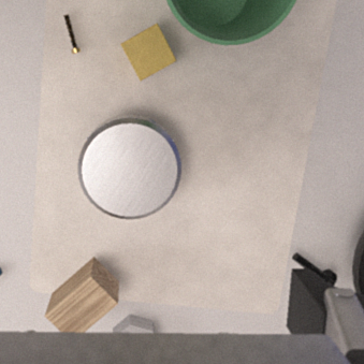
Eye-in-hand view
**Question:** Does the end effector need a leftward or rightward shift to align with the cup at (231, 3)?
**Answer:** right

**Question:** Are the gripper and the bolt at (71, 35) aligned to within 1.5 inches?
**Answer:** no

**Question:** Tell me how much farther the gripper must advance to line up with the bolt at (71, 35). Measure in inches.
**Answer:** approximately 11.6 inches

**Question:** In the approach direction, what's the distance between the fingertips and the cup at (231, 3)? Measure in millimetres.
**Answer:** approximately 297 millimetres

